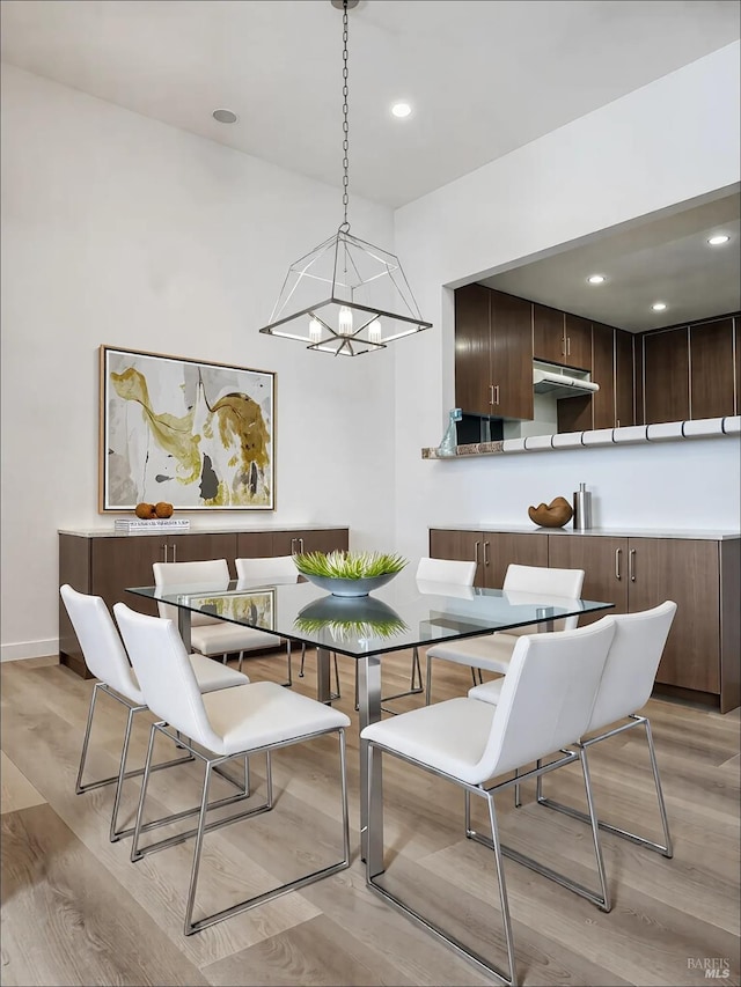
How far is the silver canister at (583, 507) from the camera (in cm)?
429.3
